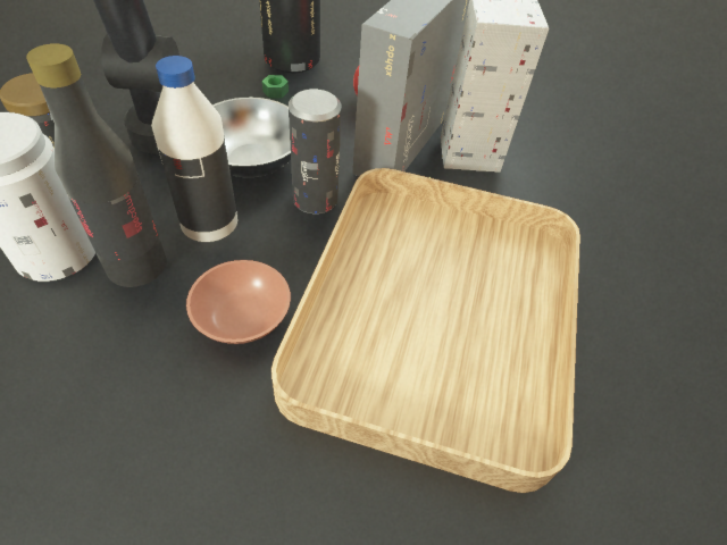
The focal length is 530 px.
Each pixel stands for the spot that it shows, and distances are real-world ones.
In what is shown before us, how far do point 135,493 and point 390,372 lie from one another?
23.0 centimetres

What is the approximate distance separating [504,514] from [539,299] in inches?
8.85

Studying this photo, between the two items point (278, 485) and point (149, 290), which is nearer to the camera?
point (278, 485)

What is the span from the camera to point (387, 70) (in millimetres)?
542

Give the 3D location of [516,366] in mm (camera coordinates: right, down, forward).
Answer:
(145, 89, 503)

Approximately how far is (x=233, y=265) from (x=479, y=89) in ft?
1.098

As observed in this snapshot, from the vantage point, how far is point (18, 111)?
0.520 metres

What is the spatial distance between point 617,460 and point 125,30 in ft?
2.049

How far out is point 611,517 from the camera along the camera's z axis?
1.390 feet

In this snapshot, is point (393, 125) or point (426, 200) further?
point (426, 200)

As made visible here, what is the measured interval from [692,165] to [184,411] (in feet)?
2.337

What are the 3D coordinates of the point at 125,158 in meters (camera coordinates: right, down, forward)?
(-0.199, -0.096, 0.444)

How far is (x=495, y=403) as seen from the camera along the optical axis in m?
0.477

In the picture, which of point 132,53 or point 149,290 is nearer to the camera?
point 149,290

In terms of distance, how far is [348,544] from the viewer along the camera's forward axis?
1.308ft

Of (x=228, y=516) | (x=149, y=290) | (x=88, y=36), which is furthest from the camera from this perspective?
(x=88, y=36)

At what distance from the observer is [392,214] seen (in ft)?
2.041

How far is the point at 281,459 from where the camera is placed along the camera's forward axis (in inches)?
17.15

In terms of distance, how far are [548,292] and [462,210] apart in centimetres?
14.1

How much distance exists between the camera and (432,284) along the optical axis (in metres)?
0.559

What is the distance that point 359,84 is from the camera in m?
0.570

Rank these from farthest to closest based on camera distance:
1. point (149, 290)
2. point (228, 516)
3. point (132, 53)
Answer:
point (132, 53) → point (149, 290) → point (228, 516)

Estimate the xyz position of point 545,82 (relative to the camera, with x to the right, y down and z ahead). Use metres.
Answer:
(0.288, -0.300, 0.837)
